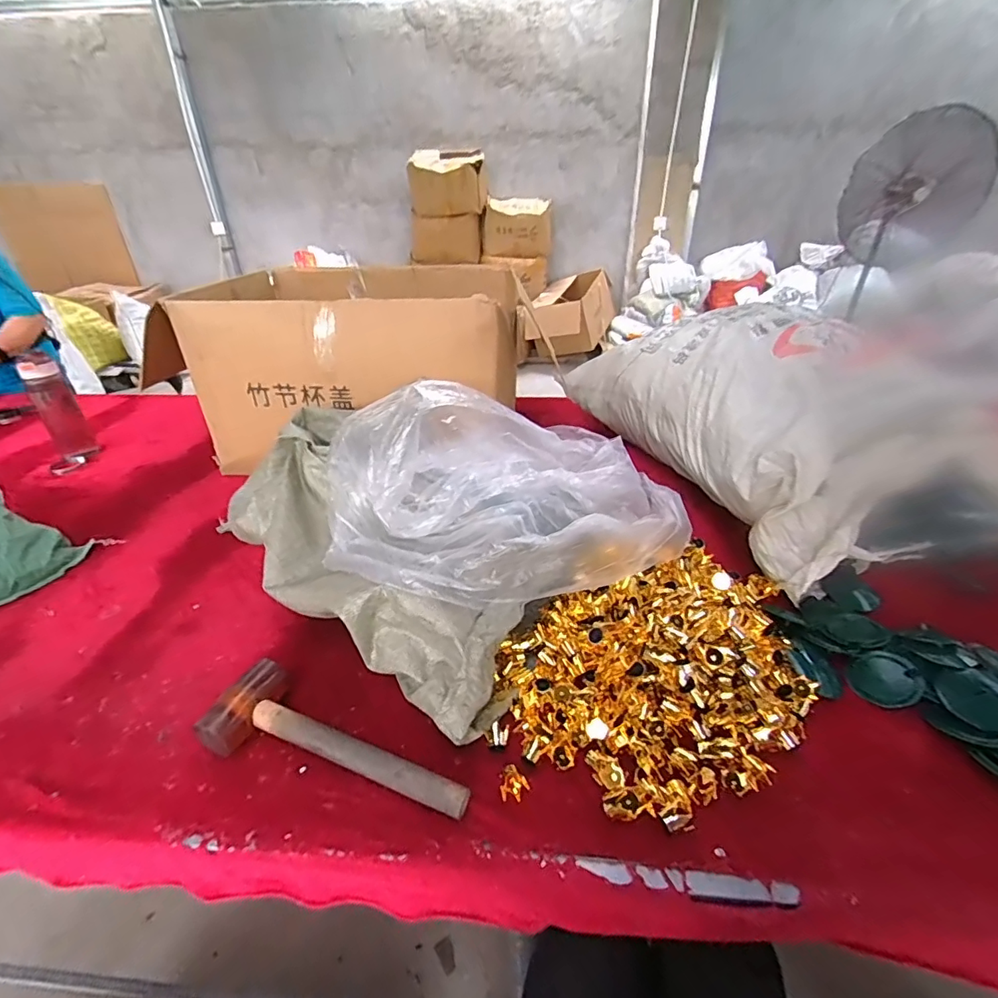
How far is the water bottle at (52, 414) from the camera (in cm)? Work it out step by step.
Edge pixels: (29, 353), (86, 461)
Real size: about 29.2 cm
Size in pixels = sqrt((86 - 29)^2 + (461 - 353)^2) = 122 px
Focal length: about 500 px
Depth = focal length * real size / size in pixels = 500 * 29.2 / 122 = 119.7 cm
